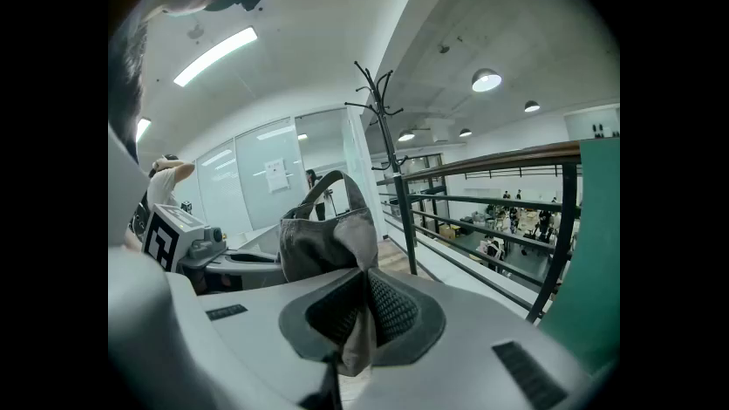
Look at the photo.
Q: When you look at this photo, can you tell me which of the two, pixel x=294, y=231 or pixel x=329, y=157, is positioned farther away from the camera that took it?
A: pixel x=329, y=157
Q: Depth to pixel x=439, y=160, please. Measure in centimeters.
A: 576 cm
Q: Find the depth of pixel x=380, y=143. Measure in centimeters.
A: 479 cm
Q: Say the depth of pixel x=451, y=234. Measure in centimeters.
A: 577 cm
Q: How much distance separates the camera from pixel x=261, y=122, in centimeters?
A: 160 cm
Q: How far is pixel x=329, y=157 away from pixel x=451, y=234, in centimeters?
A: 646 cm
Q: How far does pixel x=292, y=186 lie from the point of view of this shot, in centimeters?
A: 188 cm
